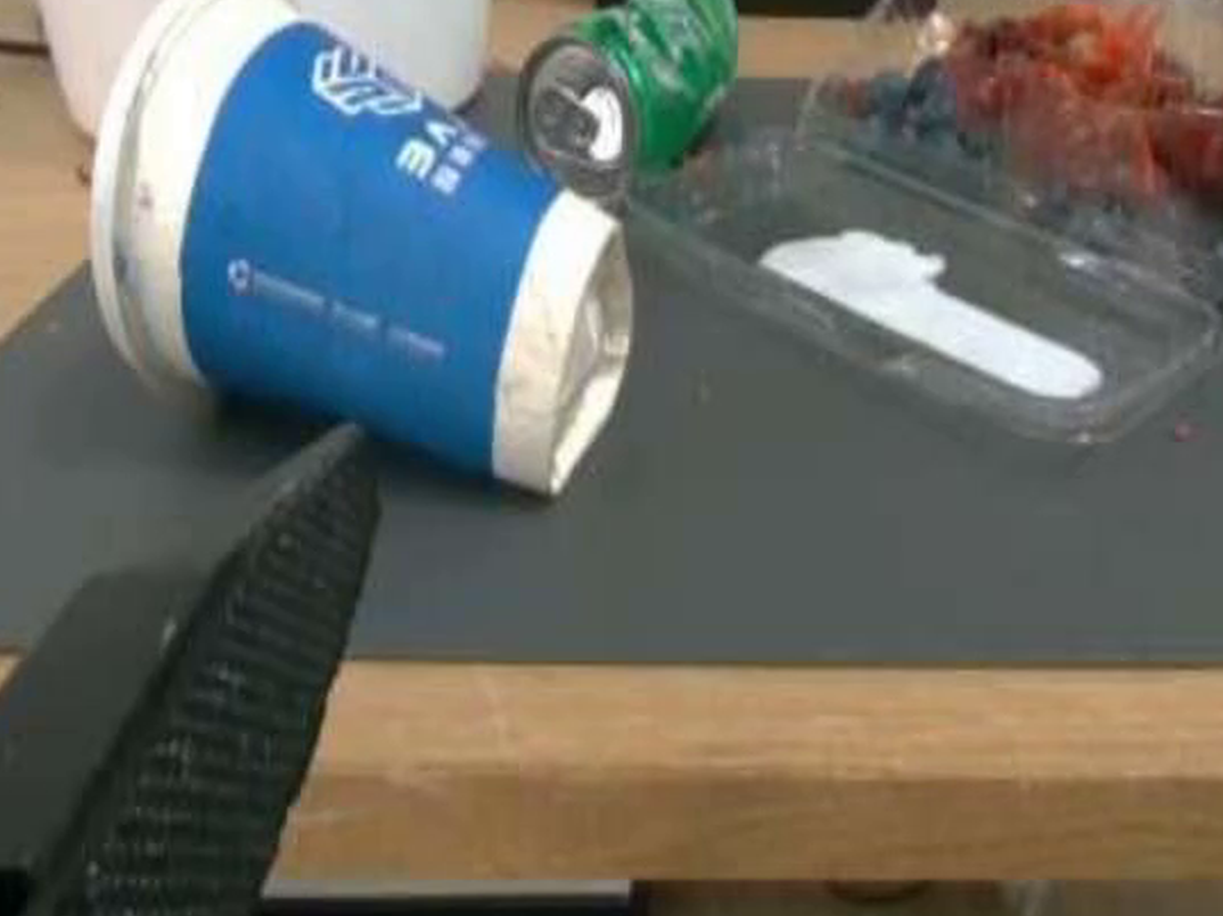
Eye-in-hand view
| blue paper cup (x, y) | column 349, row 258 |
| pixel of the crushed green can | column 638, row 87 |
